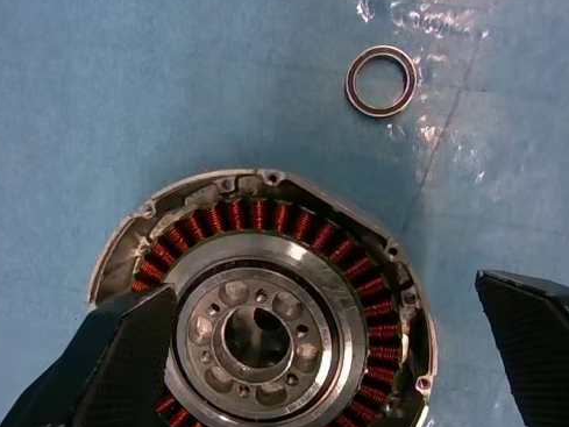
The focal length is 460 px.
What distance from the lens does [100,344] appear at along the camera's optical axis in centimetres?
7.0

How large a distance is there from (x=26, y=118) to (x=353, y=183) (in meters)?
0.108

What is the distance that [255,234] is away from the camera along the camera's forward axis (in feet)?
0.365

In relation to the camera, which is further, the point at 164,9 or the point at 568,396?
the point at 164,9

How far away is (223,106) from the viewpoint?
14.3 centimetres

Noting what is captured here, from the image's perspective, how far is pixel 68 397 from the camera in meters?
0.061

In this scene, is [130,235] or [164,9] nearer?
[130,235]

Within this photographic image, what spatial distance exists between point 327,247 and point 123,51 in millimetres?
92

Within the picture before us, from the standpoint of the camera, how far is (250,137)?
0.143 meters

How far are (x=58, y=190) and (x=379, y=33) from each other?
0.369 feet

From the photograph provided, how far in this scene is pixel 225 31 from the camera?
141 mm

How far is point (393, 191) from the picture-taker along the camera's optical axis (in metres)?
0.138

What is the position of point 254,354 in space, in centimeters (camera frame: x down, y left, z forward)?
(3.7, 0.8, 11.9)

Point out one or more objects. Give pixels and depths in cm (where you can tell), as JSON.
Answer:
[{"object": "motor housing", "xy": [264, 357], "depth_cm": 11.8}, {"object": "tiny thin ring", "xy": [381, 82]}]

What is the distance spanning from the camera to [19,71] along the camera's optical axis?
14.8 cm

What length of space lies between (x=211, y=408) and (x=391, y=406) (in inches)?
1.88

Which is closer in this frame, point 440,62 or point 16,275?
point 440,62

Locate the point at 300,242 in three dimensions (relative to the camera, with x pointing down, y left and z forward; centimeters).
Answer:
(0.7, -0.4, 11.1)
